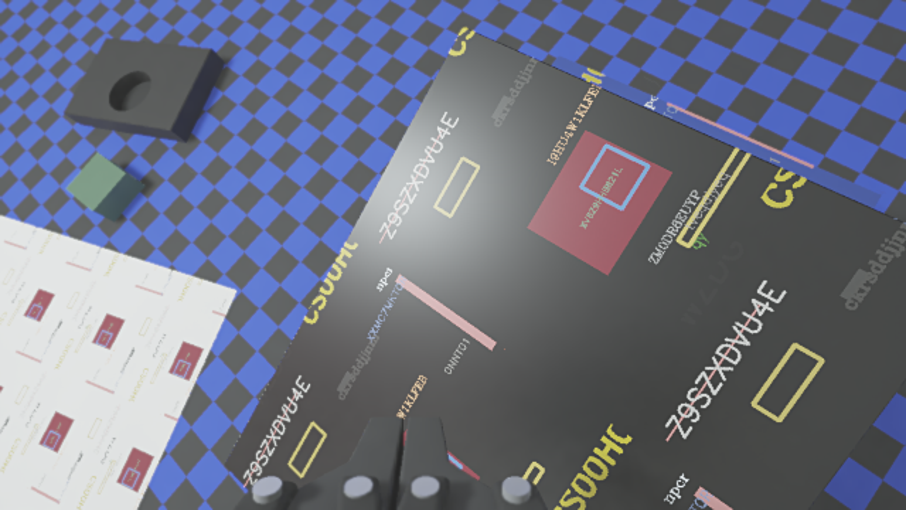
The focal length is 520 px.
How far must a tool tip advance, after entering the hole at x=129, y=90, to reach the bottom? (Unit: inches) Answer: 0.4
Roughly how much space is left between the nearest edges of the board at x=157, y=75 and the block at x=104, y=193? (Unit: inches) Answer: 0.8
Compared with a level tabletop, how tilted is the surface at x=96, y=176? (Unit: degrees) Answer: 0
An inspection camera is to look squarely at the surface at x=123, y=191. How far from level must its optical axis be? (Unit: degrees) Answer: 0
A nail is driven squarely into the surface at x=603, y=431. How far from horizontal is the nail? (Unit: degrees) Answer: 72
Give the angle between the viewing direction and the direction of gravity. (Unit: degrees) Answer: 23
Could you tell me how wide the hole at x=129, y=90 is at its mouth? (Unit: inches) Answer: 1.1
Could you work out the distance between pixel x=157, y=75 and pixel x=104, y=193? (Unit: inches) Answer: 3.0
